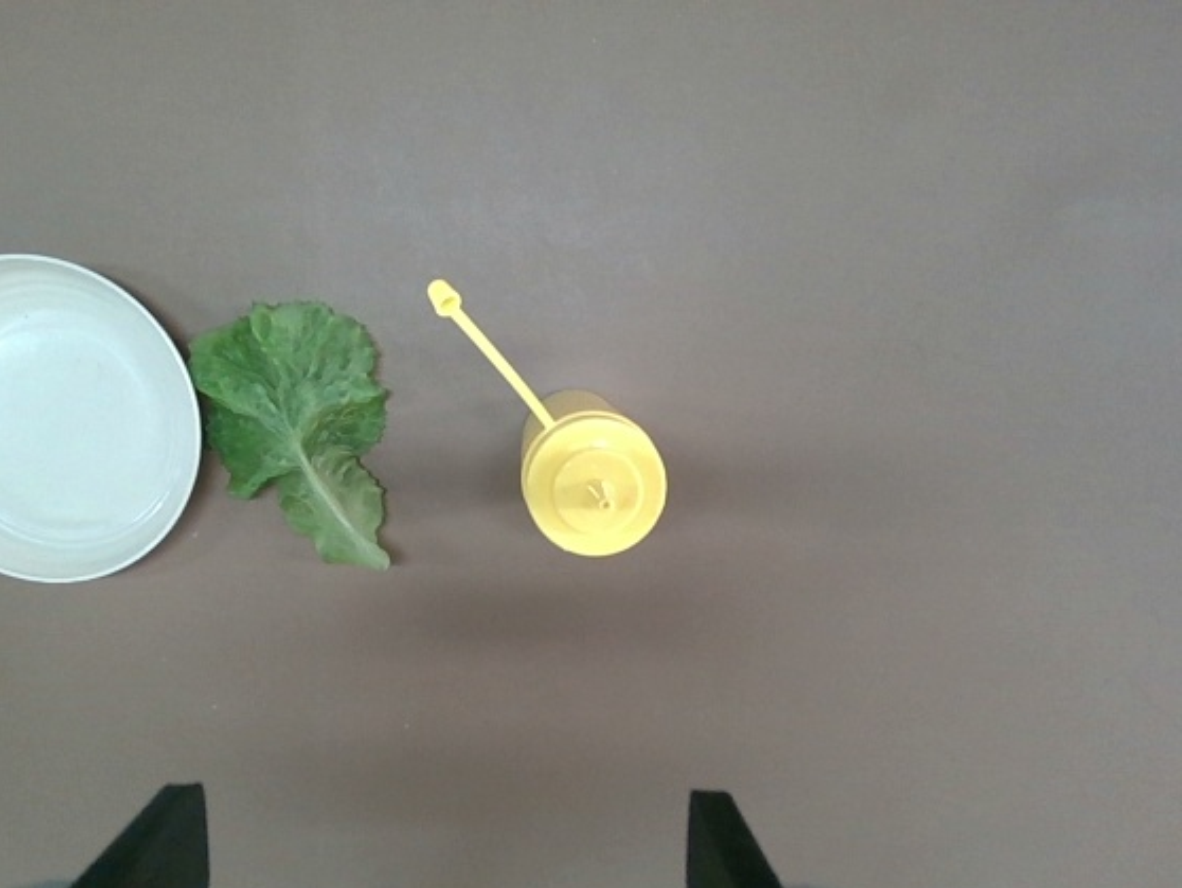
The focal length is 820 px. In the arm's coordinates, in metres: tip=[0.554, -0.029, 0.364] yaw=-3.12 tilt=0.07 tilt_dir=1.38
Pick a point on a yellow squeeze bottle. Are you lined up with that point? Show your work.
Yellow squeeze bottle: pixel (596, 486)
Going straight down, the gripper lands at: (495, 499)
Error right in the image ≈ 0.046 m
Error up in the image ≈ 0.035 m
Image right, in the arm's axes = (cos(yaw), sin(yaw)) = (cos(-3.12), sin(-3.12)) = (-1.000, -0.022)
Image up, in the arm's axes = (-sin(yaw), cos(yaw)) = (0.022, -1.000)
Move = error right × image right + error up × image up = 0.046 × (-1.000, -0.022) + 0.035 × (0.022, -1.000) = (-0.045, -0.036) m
Goal = tip + move = (0.554, -0.029) + (-0.045, -0.036) = (0.509, -0.065) m
Length of the move = √((-0.045)² + (-0.036)²) = 0.058 m
Lined up (within 0.02 m)? 0.058 ≥ 0.02, so no
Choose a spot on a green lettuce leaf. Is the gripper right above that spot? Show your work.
Green lettuce leaf: pixel (289, 386)
Going straight down, the gripper lands at: (495, 499)
Error right in the image ≈ -0.124 m
Error up in the image ≈ 0.073 m
Image right, in the arm's axes = (cos(yaw), sin(yaw)) = (cos(-3.12), sin(-3.12)) = (-1.000, -0.022)
Image up, in the arm's axes = (-sin(yaw), cos(yaw)) = (0.022, -1.000)
Move = error right × image right + error up × image up = -0.124 × (-1.000, -0.022) + 0.073 × (0.022, -1.000) = (0.126, -0.070) m
Goal = tip + move = (0.554, -0.029) + (0.126, -0.070) = (0.680, -0.099) m
Length of the move = √(0.126² + (-0.070)²) = 0.144 m
Lined up (within 0.02 m)? 0.144 ≥ 0.02, so no
